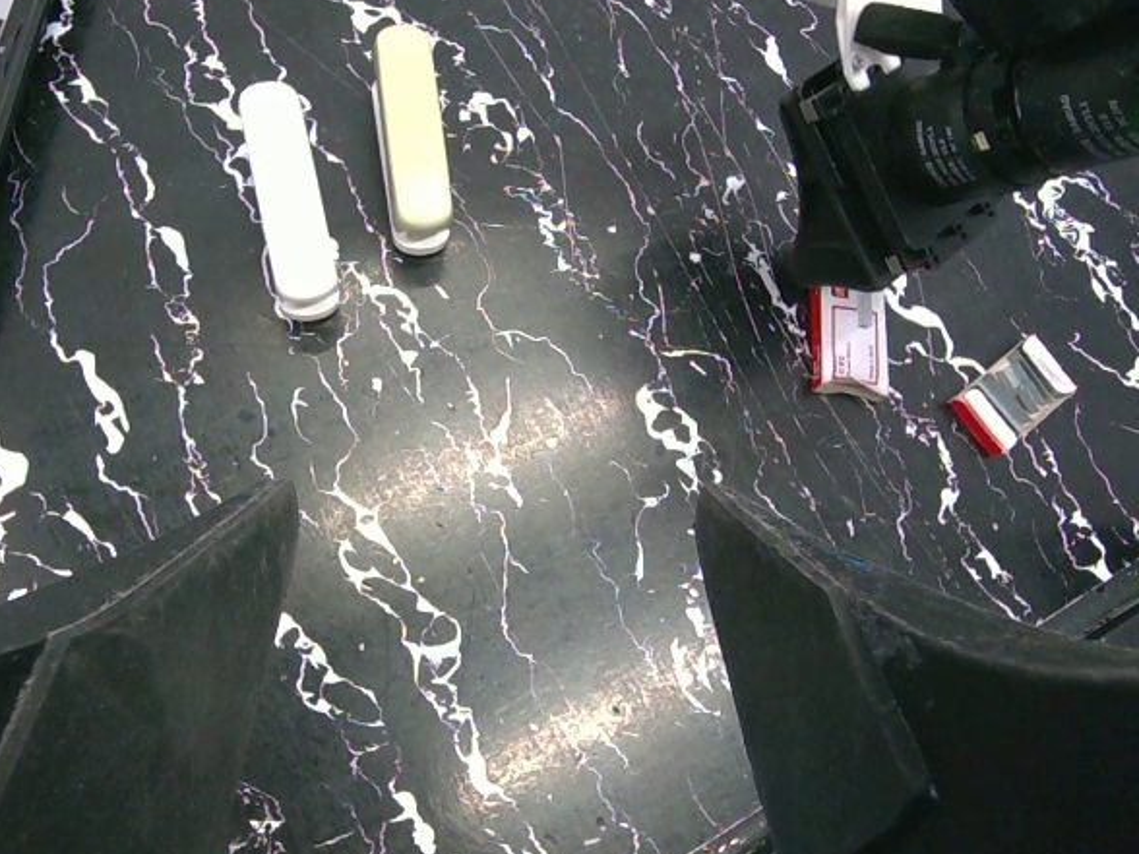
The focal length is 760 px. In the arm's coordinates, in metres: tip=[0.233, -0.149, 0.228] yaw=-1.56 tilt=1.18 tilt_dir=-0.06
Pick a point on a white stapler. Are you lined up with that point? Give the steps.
White stapler: pixel (291, 200)
Going straight down, the gripper lands at: (416, 583)
Gap right in the picture ≈ -0.068 m
Gap up in the picture ≈ 0.164 m
Picture right, in the arm's axes = (cos(yaw), sin(yaw)) = (cos(-1.56), sin(-1.56)) = (0.011, -1.000)
Picture up, in the arm's axes = (-sin(yaw), cos(yaw)) = (1.000, 0.011)
Move = gap right × picture right + gap up × picture up = -0.068 × (0.011, -1.000) + 0.164 × (1.000, 0.011) = (0.163, 0.070) m
New position = tip + move = (0.233, -0.149) + (0.163, 0.070) = (0.396, -0.079) m
Length of the move = √(0.163² + 0.070²) = 0.177 m
Lined up (within 0.02 m)? 0.177 ≥ 0.02, so no
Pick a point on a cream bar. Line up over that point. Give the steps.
Cream bar: pixel (409, 142)
Going straight down, the gripper lands at: (416, 583)
Gap right in the picture ≈ -0.017 m
Gap up in the picture ≈ 0.201 m
Picture right, in the arm's axes = (cos(yaw), sin(yaw)) = (cos(-1.56), sin(-1.56)) = (0.011, -1.000)
Picture up, in the arm's axes = (-sin(yaw), cos(yaw)) = (1.000, 0.011)
Move = gap right × picture right + gap up × picture up = -0.017 × (0.011, -1.000) + 0.201 × (1.000, 0.011) = (0.201, 0.019) m
New position = tip + move = (0.233, -0.149) + (0.201, 0.019) = (0.434, -0.130) m
Length of the move = √(0.201² + 0.019²) = 0.202 m
Lined up already (within 0.02 m)? 0.202 ≥ 0.02, so no
